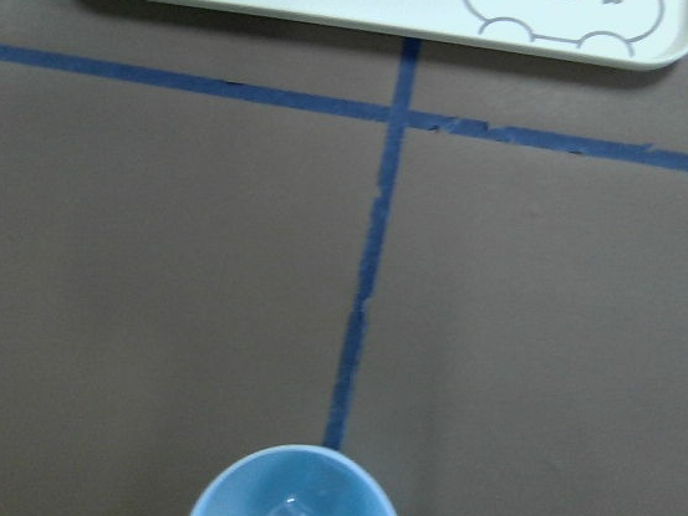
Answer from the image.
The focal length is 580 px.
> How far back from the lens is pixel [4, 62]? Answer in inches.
about 12.9 in
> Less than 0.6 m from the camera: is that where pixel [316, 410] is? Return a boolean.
true
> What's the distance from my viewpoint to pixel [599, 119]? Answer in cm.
about 31.1 cm
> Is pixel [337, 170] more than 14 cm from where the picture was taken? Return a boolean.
true
